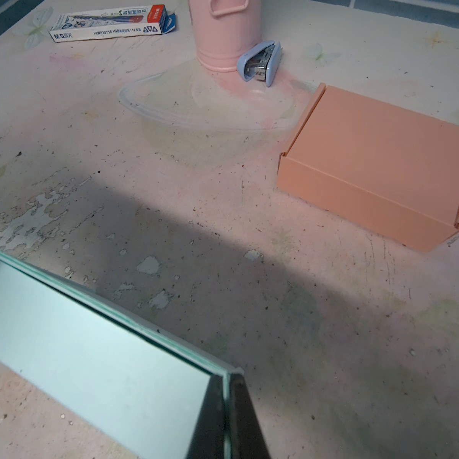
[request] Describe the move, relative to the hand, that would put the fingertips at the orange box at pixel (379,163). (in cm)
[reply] Estimate: 13.8 centimetres right, 4.2 centimetres up and 16.7 centimetres forward.
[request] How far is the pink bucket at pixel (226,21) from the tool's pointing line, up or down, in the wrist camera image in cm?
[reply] Roughly 16.6 centimetres up.
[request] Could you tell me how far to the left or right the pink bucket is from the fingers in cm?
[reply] For the pink bucket: 0.7 centimetres right.
